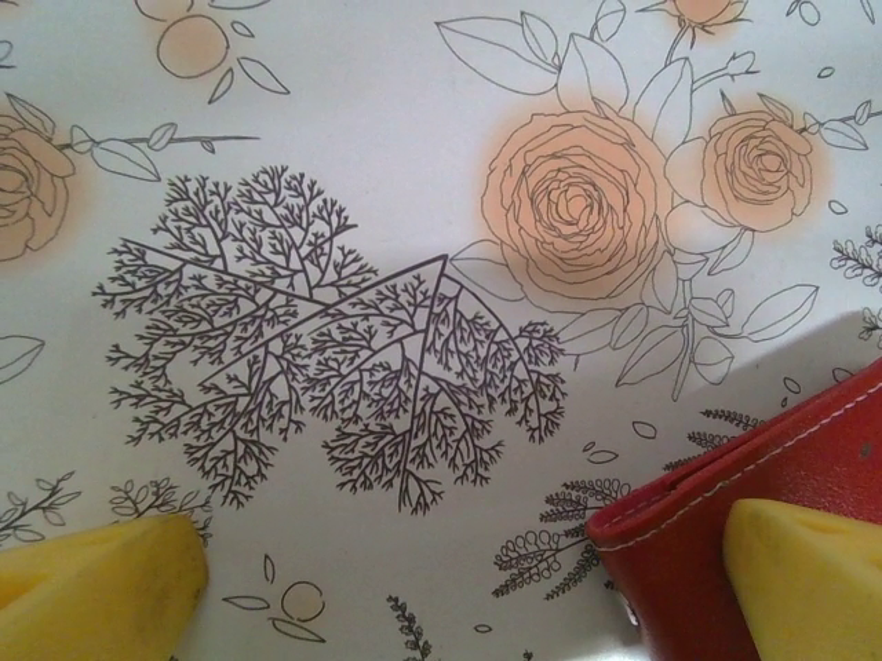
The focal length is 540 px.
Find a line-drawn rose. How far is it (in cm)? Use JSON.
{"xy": [576, 196], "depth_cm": 10.7}
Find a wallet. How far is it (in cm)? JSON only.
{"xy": [816, 455], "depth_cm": 9.6}
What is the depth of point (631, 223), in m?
0.108
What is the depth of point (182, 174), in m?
0.095
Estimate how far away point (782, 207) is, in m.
0.114
